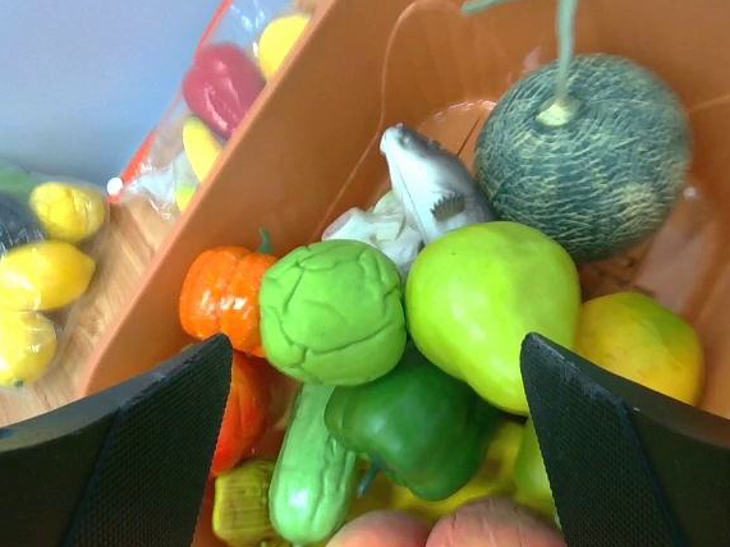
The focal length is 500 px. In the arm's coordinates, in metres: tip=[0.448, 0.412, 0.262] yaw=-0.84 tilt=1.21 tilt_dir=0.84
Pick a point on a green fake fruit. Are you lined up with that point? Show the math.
Green fake fruit: at (492, 283)
Going straight down, the gripper lands at: (430, 384)
Offset right in the image ≈ 0.034 m
Offset up in the image ≈ 0.030 m
Image right, in the arm's axes = (cos(yaw), sin(yaw)) = (cos(-0.84), sin(-0.84)) = (0.667, -0.745)
Image up, in the arm's axes = (-sin(yaw), cos(yaw)) = (0.745, 0.667)
Move = offset right * image right + offset up * image up = 0.034 * (0.667, -0.745) + 0.030 * (0.745, 0.667) = (0.045, -0.005) m
New position = tip + move = (0.448, 0.412) + (0.045, -0.005) = (0.493, 0.407) m
Length of the move = sqrt(0.045^2 + (-0.005)^2) = 0.045 m
Lined up (within 0.02 m)? 0.045 >= 0.02, so no
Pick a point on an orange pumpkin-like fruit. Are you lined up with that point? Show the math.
Orange pumpkin-like fruit: at (223, 280)
Going straight down, the gripper lands at: (430, 384)
Offset right in the image ≈ -0.101 m
Offset up in the image ≈ 0.054 m
Image right, in the arm's axes = (cos(yaw), sin(yaw)) = (cos(-0.84), sin(-0.84)) = (0.667, -0.745)
Image up, in the arm's axes = (-sin(yaw), cos(yaw)) = (0.745, 0.667)
Move = offset right * image right + offset up * image up = -0.101 * (0.667, -0.745) + 0.054 * (0.745, 0.667) = (-0.027, 0.111) m
New position = tip + move = (0.448, 0.412) + (-0.027, 0.111) = (0.421, 0.523) m
Length of the move = sqrt((-0.027)^2 + 0.111^2) = 0.114 m
Lined up (within 0.02 m)? 0.114 >= 0.02, so no
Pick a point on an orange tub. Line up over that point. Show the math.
Orange tub: at (390, 54)
Going straight down, the gripper lands at: (430, 384)
Offset right in the image ≈ -0.025 m
Offset up in the image ≈ 0.227 m
Image right, in the arm's axes = (cos(yaw), sin(yaw)) = (cos(-0.84), sin(-0.84)) = (0.667, -0.745)
Image up, in the arm's axes = (-sin(yaw), cos(yaw)) = (0.745, 0.667)
Move = offset right * image right + offset up * image up = -0.025 * (0.667, -0.745) + 0.227 * (0.745, 0.667) = (0.152, 0.170) m
New position = tip + move = (0.448, 0.412) + (0.152, 0.170) = (0.600, 0.582) m
Length of the move = sqrt(0.152^2 + 0.170^2) = 0.228 m
Lined up before moving (within 0.02 m)? 0.228 >= 0.02, so no
